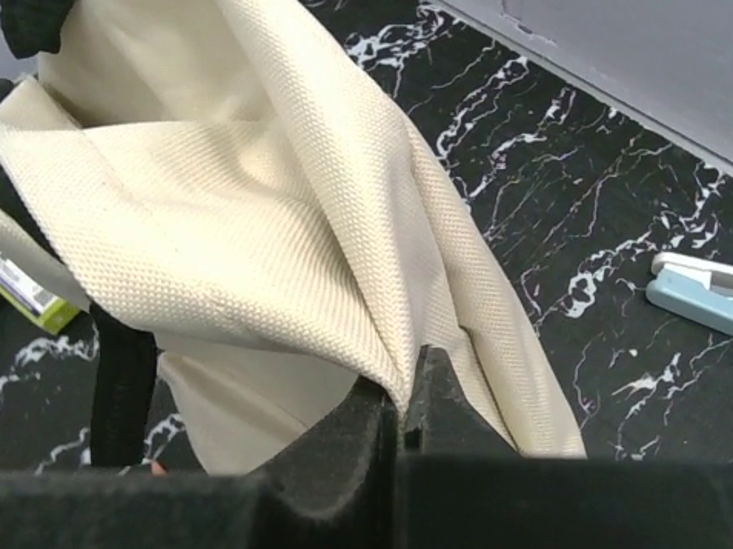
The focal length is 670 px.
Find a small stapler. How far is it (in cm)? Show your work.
Position in the image: (713, 292)
Endpoints: (710, 326), (725, 264)
Apparent span = √((725 - 710)² + (326 - 264)²) = 64 px
True span ≈ 5.0 cm
Distance = focal length · true span / apparent span = 670 · 5.0 / 64 = 52.3 cm
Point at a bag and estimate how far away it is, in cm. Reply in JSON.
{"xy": [197, 176], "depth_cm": 14.3}
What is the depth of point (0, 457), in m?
0.500
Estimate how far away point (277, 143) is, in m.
0.153
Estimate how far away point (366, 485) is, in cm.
7.1
